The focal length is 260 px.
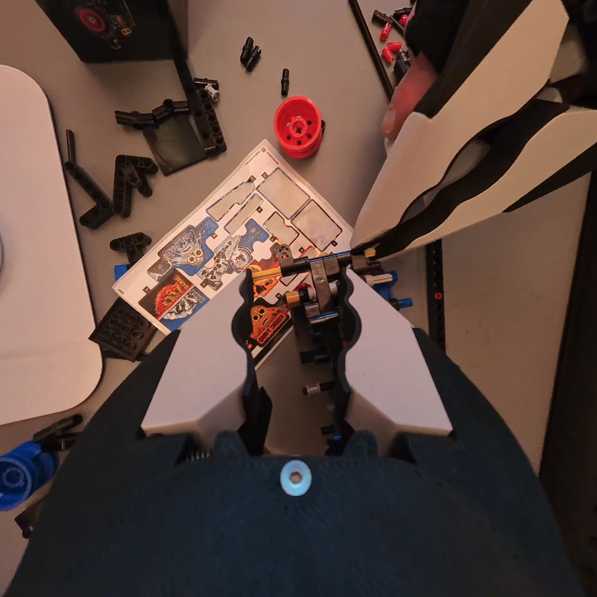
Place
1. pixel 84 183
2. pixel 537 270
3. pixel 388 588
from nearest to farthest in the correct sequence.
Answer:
pixel 388 588
pixel 84 183
pixel 537 270

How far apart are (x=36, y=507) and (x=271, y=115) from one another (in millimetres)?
299

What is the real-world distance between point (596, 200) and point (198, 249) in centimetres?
30.7

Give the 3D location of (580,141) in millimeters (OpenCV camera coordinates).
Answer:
(114, -63, 105)

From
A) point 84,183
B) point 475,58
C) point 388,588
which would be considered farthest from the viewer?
point 84,183

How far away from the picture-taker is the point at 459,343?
0.20 m

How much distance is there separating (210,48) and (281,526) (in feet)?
0.86

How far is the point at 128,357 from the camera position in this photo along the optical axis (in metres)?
0.17

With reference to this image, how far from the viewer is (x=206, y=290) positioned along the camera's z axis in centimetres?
17.7

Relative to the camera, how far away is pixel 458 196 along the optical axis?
122 mm

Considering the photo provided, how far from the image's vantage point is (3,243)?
164 millimetres

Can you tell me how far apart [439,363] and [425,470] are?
3.4 centimetres

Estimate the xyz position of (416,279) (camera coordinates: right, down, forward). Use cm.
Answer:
(9.0, -1.4, 19.5)

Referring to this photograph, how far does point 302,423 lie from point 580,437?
205mm

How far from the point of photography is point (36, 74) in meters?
0.17

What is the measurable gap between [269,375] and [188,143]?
171 mm

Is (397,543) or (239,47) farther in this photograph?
(239,47)

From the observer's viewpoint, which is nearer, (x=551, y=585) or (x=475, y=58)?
(x=551, y=585)

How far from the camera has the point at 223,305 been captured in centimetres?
10.3

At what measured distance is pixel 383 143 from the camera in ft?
0.64

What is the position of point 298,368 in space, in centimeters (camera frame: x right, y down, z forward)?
(0.0, 5.1, 18.5)

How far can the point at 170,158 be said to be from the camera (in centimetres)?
17.6

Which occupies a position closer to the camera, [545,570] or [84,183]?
[545,570]
